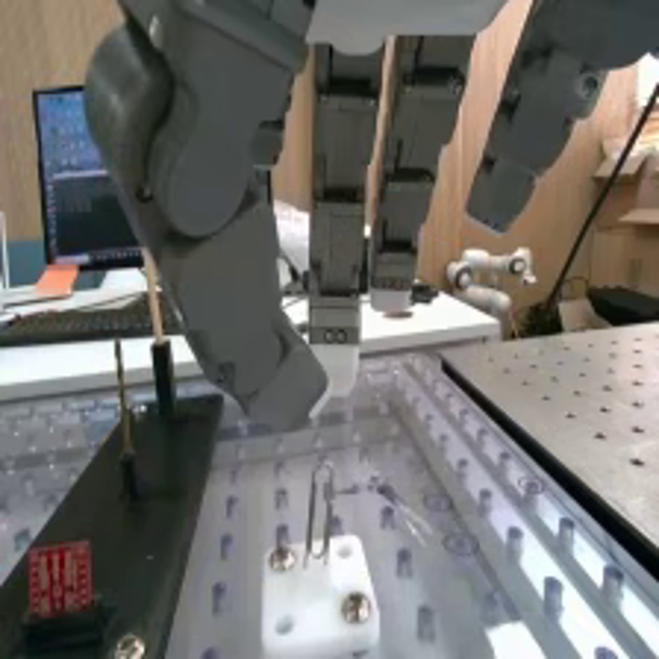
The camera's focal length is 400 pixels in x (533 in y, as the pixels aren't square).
left or right: which way does the small white block located at (301, 619) go to reach the red board located at (60, 575)? left
Would the red board located at (60, 575) turn out narrow enough for fingers spreading to 4cm? yes
